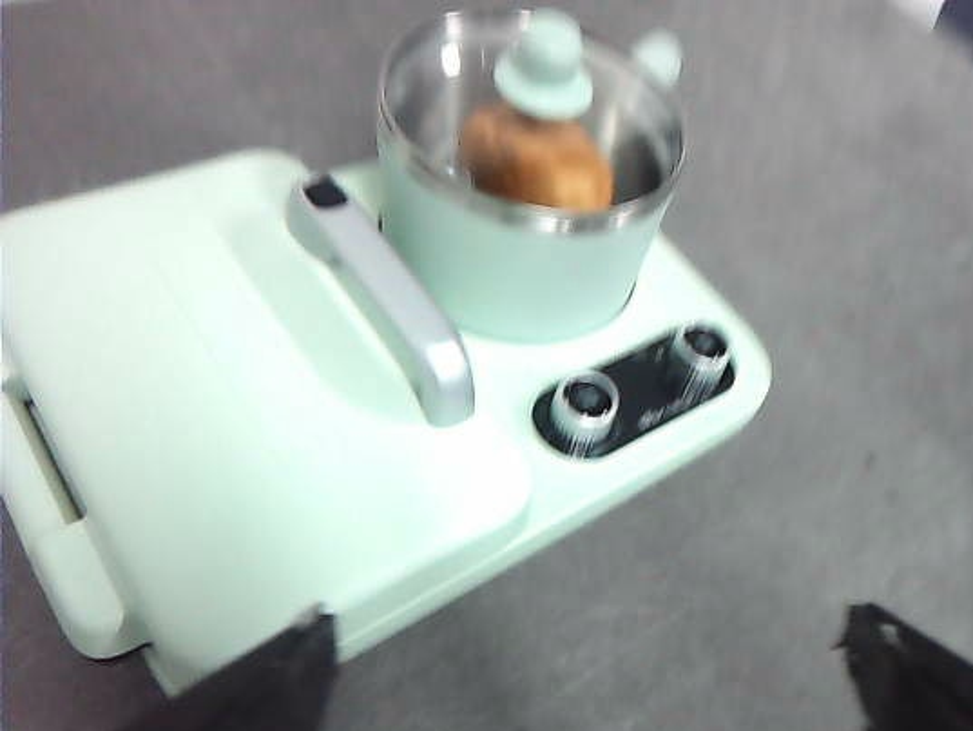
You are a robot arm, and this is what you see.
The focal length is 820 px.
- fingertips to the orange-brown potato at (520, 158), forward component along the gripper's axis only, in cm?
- approximately 32.9 centimetres
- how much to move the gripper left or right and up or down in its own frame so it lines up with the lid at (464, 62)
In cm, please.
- left: 7.1 centimetres, then up: 10.4 centimetres
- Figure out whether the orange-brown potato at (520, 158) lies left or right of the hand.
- left
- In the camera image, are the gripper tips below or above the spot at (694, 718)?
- above
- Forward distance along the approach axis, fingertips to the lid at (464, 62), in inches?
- approximately 15.1 inches
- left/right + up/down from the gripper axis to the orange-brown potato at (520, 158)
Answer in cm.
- left: 3.7 centimetres, then up: 5.7 centimetres
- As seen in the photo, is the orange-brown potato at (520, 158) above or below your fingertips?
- above
